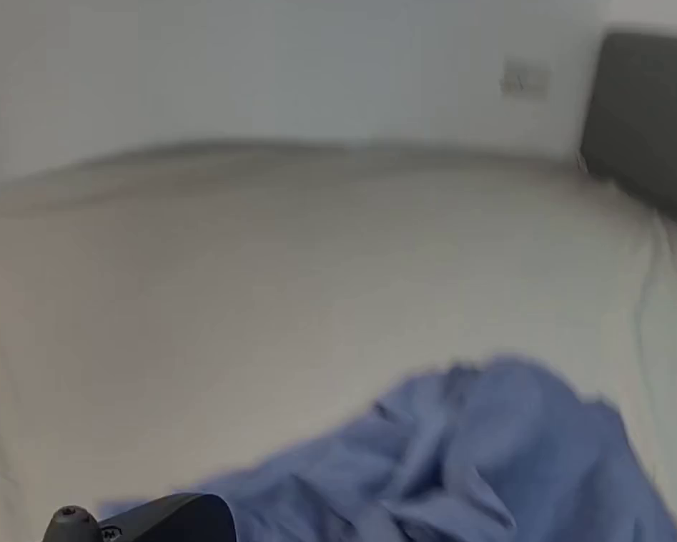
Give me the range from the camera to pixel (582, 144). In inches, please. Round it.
47 inches
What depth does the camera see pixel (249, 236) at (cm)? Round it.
64 centimeters
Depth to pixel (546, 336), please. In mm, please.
426 millimeters
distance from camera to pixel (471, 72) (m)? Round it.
1.12 meters
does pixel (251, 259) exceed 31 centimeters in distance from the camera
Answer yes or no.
yes
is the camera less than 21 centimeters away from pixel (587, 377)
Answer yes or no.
no
